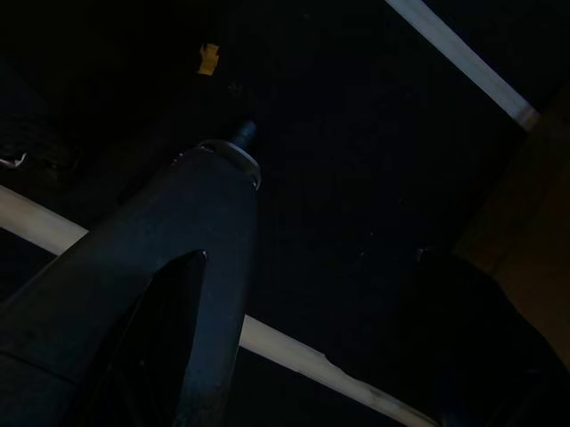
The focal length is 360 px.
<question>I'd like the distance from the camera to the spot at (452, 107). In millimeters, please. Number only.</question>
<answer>588</answer>
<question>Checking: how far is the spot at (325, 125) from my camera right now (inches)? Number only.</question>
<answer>22.4</answer>
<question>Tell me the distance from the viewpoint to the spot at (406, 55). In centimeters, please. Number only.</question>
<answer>56.5</answer>
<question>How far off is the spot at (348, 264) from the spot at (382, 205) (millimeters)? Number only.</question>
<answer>114</answer>
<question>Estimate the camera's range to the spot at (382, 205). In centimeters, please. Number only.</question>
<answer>60.0</answer>
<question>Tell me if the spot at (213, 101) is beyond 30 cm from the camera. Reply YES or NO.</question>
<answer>YES</answer>
